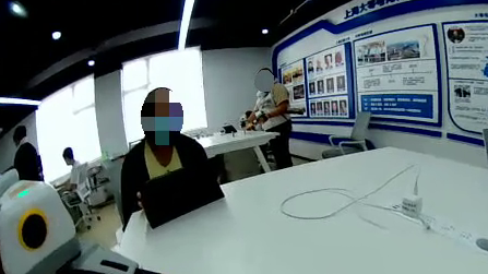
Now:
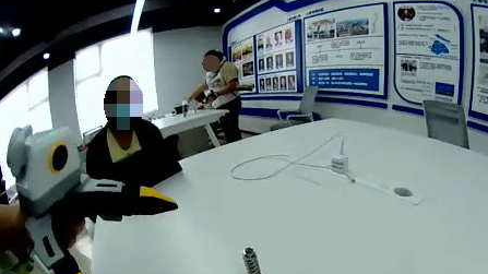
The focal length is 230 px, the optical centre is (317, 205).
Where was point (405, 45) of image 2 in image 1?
[457, 69]
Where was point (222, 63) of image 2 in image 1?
[272, 85]
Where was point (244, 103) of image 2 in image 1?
[294, 126]
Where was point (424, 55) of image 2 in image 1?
[477, 79]
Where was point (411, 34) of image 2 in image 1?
[462, 57]
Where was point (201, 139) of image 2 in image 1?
[250, 160]
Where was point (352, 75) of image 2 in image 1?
[405, 101]
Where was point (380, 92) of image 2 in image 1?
[434, 119]
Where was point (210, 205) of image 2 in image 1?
[255, 249]
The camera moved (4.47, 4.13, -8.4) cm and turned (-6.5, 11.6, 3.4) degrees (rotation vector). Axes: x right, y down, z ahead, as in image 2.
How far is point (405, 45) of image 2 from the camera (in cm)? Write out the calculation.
In image 1: (457, 69)
Lens distortion: too large to triangulate
Depth ≈ 167.3 cm
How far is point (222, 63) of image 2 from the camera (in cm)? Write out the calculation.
In image 1: (272, 85)
Lens distortion: too large to triangulate
Depth ≈ 206.8 cm
